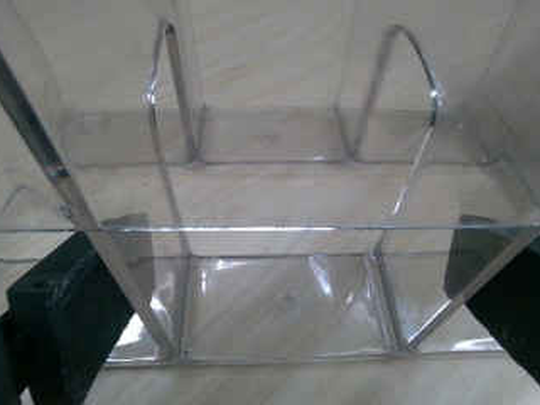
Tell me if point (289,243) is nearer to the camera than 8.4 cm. No.
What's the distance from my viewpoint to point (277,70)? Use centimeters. Somewhere near 26.0 cm.
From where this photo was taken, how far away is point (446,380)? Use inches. Its depth is about 4.9 in.
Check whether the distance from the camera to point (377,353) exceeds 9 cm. Yes.
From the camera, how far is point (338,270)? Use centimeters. Roughly 15.1 cm.
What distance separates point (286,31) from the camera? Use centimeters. It's about 30.2 cm away.
